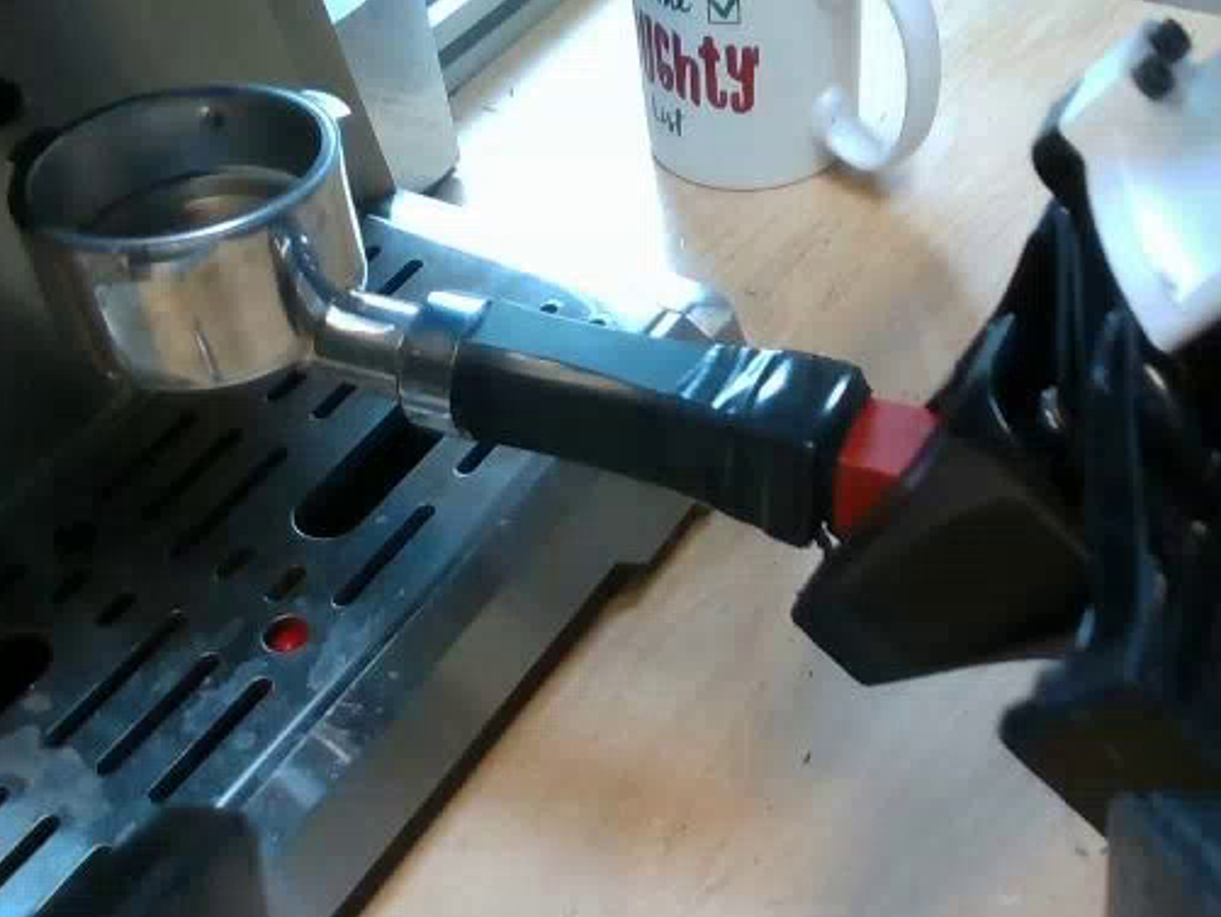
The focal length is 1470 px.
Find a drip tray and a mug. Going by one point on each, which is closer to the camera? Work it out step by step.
Drip tray: at (266, 604), depth ≈ 34.7 cm
Mug: at (747, 44), depth ≈ 49.6 cm
Depths: 34.7 < 49.6
Closer to the camera: drip tray
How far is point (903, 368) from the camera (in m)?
0.47
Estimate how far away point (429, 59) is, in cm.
53.1
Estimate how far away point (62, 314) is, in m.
0.28
